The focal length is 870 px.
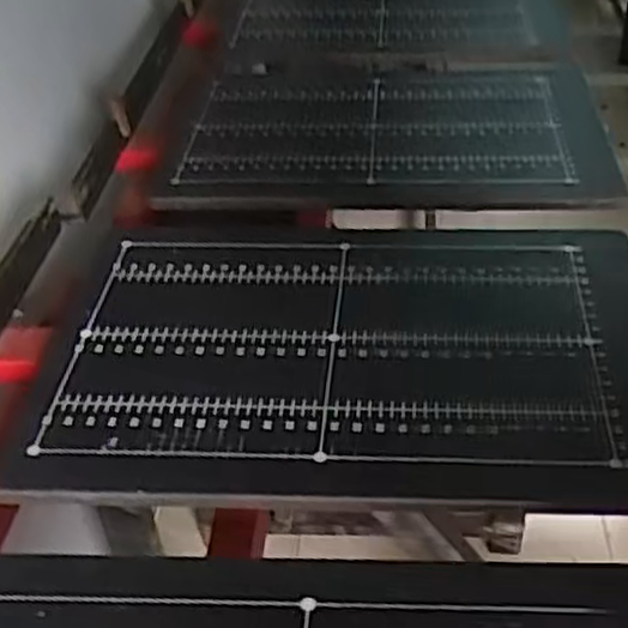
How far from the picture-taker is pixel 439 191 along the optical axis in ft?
3.735

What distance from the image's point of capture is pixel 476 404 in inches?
30.75

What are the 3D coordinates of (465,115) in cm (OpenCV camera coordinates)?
(22.4, -29.2, 129.6)

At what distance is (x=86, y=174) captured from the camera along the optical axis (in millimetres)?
1203

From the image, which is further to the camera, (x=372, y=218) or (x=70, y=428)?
(x=372, y=218)

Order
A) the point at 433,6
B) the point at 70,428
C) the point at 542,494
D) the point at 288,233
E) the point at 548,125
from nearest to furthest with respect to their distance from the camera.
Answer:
the point at 542,494
the point at 70,428
the point at 288,233
the point at 548,125
the point at 433,6

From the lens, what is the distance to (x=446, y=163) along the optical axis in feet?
3.891

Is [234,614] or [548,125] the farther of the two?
[548,125]

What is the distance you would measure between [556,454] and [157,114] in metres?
0.891

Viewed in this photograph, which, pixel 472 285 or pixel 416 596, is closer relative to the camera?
pixel 416 596

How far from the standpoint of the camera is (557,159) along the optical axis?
118.3 centimetres

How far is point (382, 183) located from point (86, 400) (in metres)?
0.521

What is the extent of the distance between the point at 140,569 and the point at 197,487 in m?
0.097

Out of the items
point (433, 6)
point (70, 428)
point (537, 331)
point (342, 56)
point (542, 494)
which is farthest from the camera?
point (433, 6)

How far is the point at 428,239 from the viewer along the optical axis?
1.007 meters

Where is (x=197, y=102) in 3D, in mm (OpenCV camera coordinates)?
(-185, -336, 1429)

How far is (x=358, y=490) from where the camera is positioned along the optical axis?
72.1cm

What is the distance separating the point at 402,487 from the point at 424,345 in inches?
7.17

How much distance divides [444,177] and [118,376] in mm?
525

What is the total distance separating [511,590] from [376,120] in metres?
0.834

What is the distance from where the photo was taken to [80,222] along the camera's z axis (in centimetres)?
113.6

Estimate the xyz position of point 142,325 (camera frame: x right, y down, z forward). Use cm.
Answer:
(-17.8, 1.2, 92.1)

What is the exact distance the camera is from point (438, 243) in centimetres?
99.5
